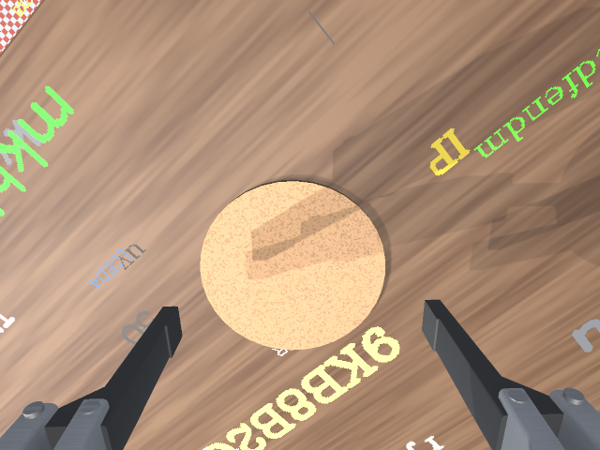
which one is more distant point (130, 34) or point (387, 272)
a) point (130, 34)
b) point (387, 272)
b

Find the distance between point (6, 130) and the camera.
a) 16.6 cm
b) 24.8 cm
a

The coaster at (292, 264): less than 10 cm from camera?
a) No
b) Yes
a

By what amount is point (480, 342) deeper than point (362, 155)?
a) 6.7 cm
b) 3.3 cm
b

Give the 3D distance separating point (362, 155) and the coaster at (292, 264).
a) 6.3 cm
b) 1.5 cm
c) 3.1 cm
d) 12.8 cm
a

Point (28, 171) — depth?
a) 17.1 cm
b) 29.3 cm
a

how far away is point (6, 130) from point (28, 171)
1.9 cm

